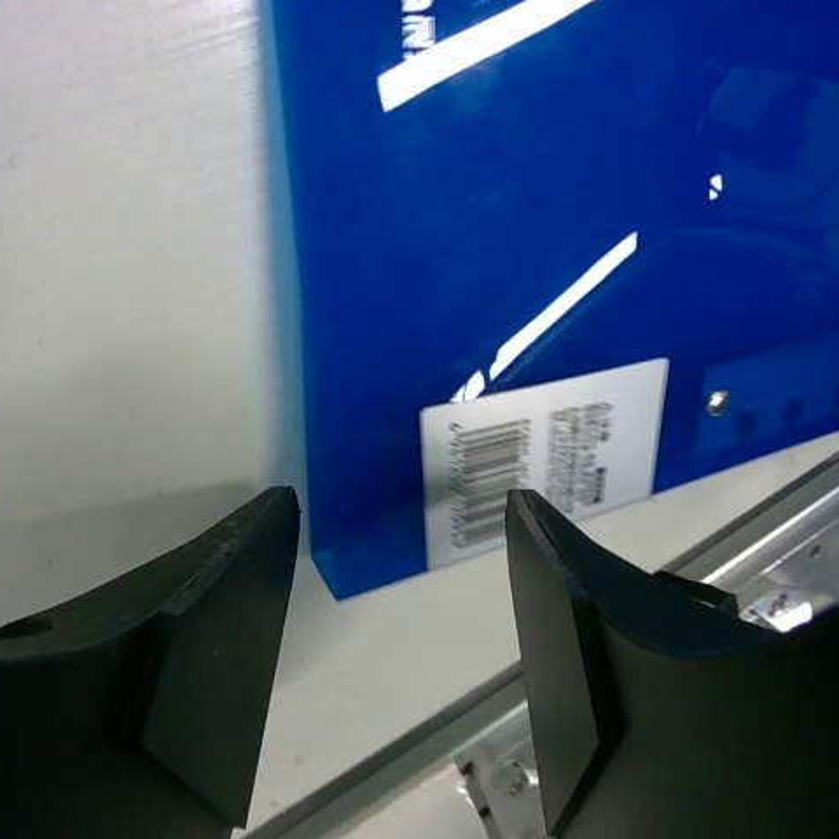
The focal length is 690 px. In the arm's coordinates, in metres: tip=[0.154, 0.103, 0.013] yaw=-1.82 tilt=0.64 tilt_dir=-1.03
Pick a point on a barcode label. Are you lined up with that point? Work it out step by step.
Barcode label: pixel (542, 460)
Spot straight below the gripper: (374, 475)
Gap right in the image ~ 0.049 m
Gap up in the image ~ -0.008 m, after correcting for the viewing angle (in raw pixels, the point is above the landing spot)
Image right, in the arm's axes = (cos(yaw), sin(yaw)) = (cos(-1.82), sin(-1.82)) = (-0.247, -0.969)
Image up, in the arm's axes = (-sin(yaw), cos(yaw)) = (0.969, -0.247)
Move = gap right * image right + gap up * image up = 0.049 * (-0.247, -0.969) + (-0.008) * (0.969, -0.247) = (-0.020, -0.046) m
Goal = tip + move = (0.154, 0.103) + (-0.020, -0.046) = (0.134, 0.057) m
Distance to move = sqrt((-0.020)**2 + (-0.046)**2) = 0.050 m
Lined up (within 0.02 m)? 0.050 >= 0.02, so no
